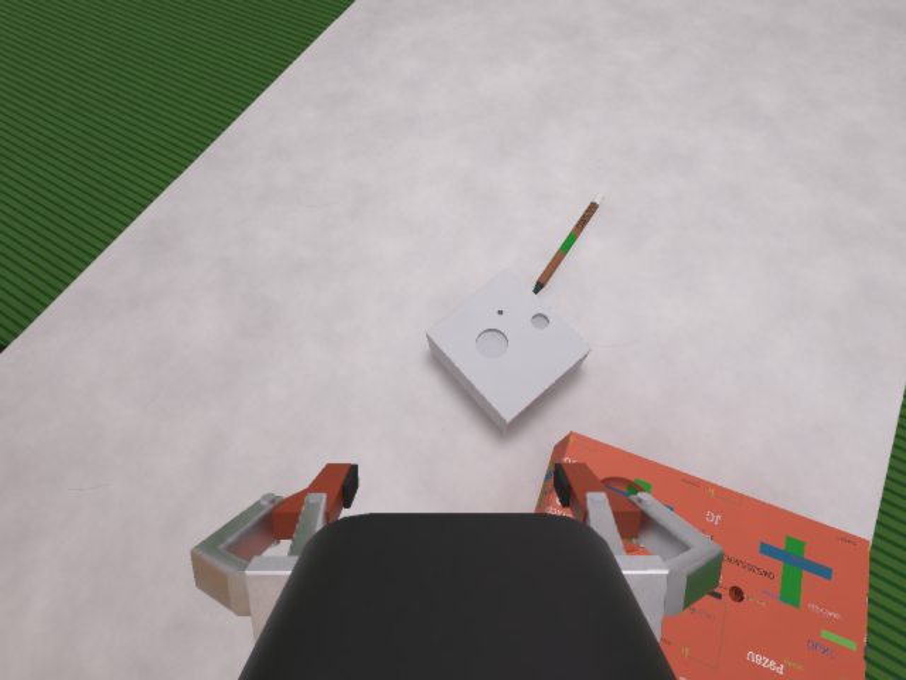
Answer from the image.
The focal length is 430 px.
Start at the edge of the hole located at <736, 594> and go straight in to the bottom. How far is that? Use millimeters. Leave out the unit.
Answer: 9
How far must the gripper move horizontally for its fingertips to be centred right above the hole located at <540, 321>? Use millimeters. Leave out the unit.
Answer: 133
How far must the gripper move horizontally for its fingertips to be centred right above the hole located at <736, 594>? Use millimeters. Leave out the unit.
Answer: 154
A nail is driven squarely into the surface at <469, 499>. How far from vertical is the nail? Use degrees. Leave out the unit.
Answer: 0
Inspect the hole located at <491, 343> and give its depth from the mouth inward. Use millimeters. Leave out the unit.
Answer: 5
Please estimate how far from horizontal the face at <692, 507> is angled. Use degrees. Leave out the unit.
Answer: 0
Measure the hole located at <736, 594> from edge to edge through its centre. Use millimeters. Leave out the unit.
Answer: 8
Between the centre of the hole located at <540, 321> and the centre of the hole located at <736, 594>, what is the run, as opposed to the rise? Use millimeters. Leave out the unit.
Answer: 193
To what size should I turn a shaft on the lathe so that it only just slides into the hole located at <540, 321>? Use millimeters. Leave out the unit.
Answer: 13
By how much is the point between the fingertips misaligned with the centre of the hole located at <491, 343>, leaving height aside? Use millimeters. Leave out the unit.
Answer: 104
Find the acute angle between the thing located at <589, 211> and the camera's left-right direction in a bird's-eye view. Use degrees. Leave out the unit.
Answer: 56
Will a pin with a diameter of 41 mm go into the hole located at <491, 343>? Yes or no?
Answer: No
